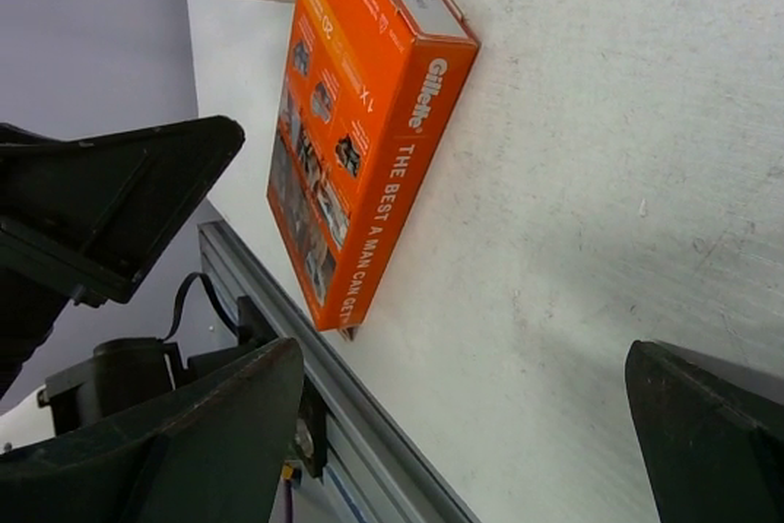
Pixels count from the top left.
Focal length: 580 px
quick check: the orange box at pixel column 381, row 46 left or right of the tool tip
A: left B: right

A

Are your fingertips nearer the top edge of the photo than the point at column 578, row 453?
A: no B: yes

B

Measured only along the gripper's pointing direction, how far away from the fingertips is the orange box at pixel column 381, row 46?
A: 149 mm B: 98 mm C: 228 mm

B

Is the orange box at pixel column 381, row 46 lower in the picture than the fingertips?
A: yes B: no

B

